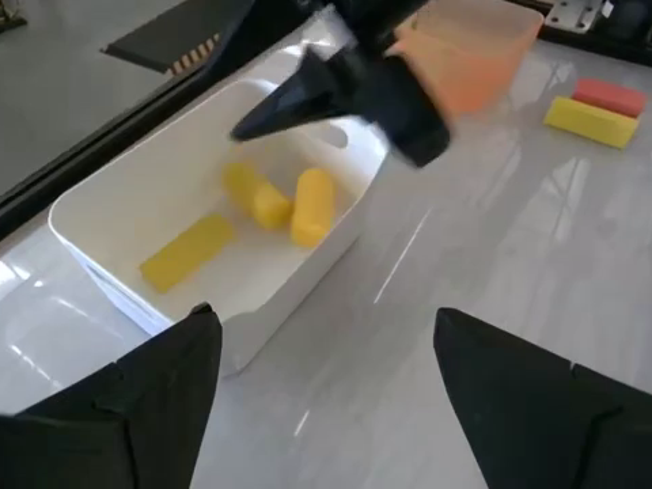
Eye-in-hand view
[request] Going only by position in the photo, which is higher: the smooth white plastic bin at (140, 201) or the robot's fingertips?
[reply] The smooth white plastic bin at (140, 201)
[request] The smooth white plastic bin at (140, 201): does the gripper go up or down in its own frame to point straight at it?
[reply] Down
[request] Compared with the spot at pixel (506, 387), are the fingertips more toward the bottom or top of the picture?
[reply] Top
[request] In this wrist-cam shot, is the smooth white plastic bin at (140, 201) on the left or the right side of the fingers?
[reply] Left
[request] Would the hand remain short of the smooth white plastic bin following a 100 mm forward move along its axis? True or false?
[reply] True
